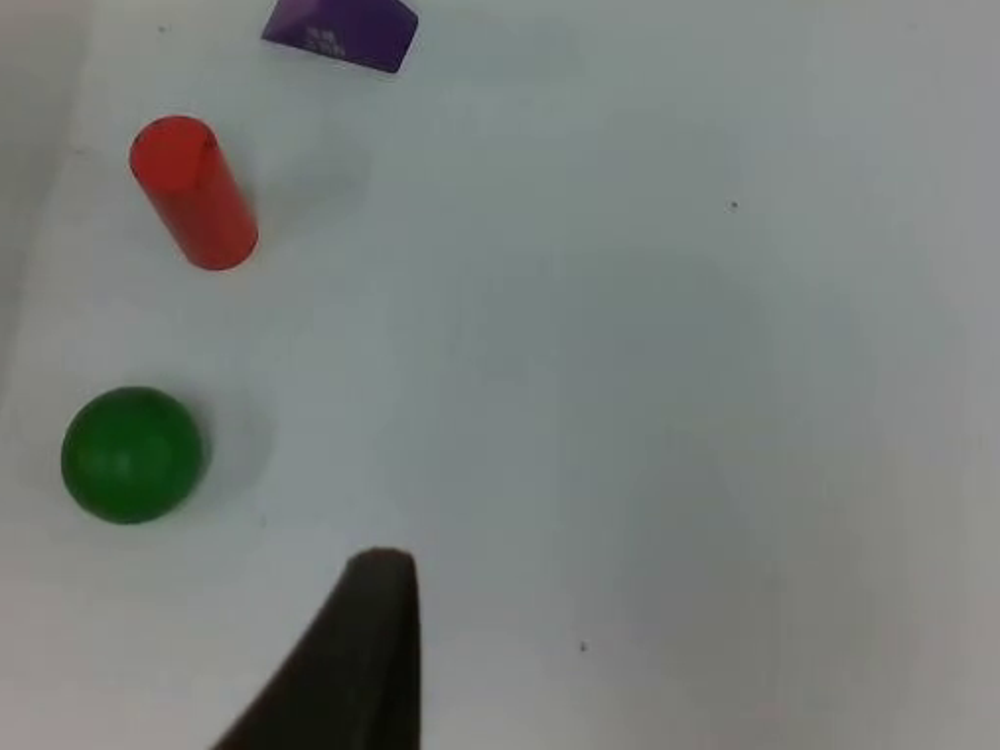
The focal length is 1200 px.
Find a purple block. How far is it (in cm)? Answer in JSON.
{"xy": [334, 10], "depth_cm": 45.8}
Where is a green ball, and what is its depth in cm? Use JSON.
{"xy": [137, 452], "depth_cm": 38.1}
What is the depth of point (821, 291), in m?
0.427
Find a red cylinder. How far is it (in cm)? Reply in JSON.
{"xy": [180, 168], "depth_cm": 39.4}
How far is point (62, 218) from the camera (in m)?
0.460
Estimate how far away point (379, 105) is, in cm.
47.2
